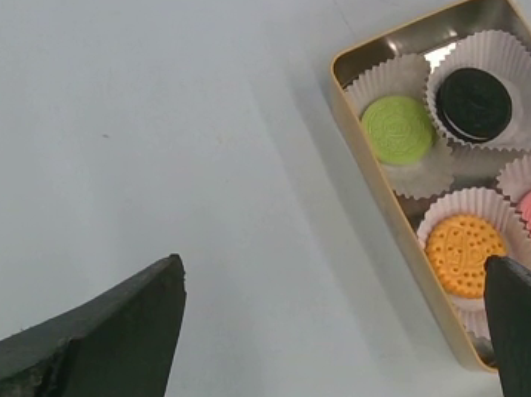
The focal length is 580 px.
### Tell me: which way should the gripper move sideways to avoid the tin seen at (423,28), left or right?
Left.

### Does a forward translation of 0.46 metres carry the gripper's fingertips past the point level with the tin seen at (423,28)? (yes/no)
Yes.

